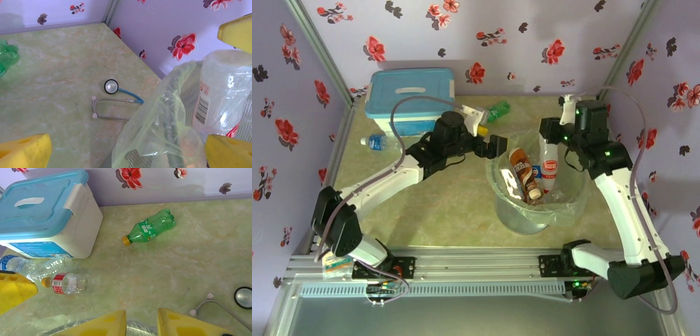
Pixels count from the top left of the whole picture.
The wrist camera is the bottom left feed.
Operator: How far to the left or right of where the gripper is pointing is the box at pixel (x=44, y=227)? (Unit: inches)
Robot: 8.9 inches left.
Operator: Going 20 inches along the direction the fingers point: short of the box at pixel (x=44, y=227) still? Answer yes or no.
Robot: No.
